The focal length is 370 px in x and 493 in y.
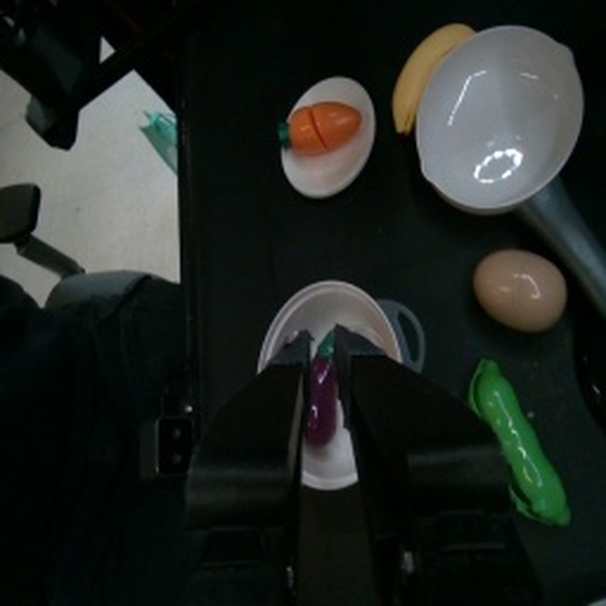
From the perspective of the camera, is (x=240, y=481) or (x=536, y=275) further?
(x=536, y=275)

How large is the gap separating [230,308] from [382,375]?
34.0 centimetres

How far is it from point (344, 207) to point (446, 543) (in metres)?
0.347

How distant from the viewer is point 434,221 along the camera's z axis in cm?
35.0

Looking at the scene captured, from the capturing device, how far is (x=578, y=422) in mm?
267

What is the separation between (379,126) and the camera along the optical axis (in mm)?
402

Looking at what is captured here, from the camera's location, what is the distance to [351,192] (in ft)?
1.304

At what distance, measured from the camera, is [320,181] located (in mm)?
408

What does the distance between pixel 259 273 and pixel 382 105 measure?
19.5 centimetres

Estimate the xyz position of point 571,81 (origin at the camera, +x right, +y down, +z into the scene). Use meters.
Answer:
(0.217, -0.135, 0.297)

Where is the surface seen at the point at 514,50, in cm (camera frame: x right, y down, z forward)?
(18.7, -16.8, 32.4)

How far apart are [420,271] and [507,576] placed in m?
0.296

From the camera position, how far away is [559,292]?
27.3 centimetres

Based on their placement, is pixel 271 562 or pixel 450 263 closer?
pixel 271 562

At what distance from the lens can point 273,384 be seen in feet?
0.327

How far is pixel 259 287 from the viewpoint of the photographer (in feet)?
1.369

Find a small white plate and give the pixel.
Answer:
(358, 316)
